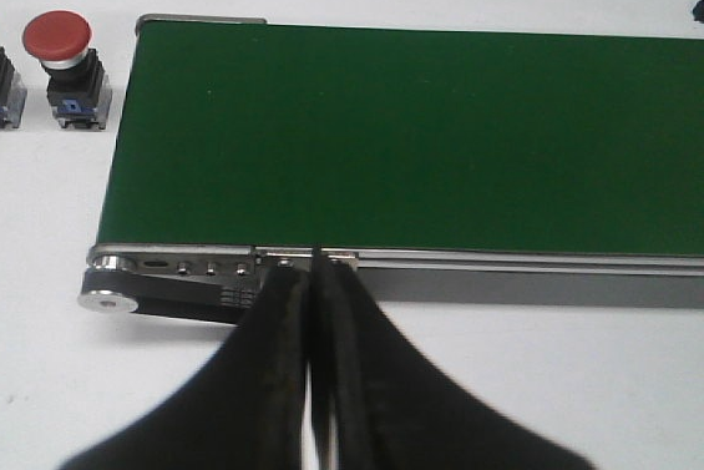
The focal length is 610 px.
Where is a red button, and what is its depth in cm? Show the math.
Position in the image: (57, 35)
Edge pixels: (24, 35), (90, 35)
Size in the image = 90 - 24 = 66 px
Actual size ≈ 3.7 cm
Depth = focal length · actual size / size in the image = 610 · 3.7 / 66 = 34.2 cm
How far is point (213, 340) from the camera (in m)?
0.349
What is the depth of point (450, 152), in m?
0.338
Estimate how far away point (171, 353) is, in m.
0.343
